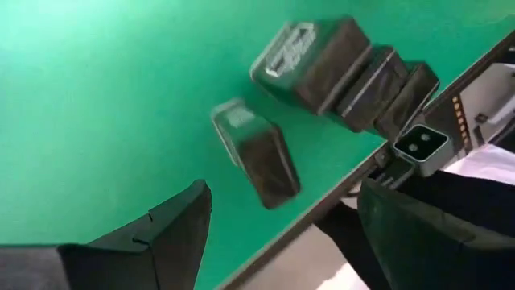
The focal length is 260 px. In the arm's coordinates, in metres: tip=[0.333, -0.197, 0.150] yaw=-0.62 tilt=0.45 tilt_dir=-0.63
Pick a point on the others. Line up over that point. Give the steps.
Others: pixel (346, 72)
Spot straight below the gripper: (234, 148)
Error right in the image ≈ 0.070 m
Error up in the image ≈ 0.044 m
Image right, in the arm's axes = (cos(yaw), sin(yaw)) = (cos(-0.62), sin(-0.62)) = (0.814, -0.581)
Image up, in the arm's axes = (-sin(yaw), cos(yaw)) = (0.581, 0.814)
Move = error right * image right + error up * image up = 0.070 * (0.814, -0.581) + 0.044 * (0.581, 0.814) = (0.083, -0.005) m
Target = tip + move = (0.333, -0.197) + (0.083, -0.005) = (0.416, -0.202) m
Length of the move = sqrt(0.083^2 + (-0.005)^2) = 0.083 m
Lined up before moving (within 0.02 m)? 0.083 >= 0.02, so no
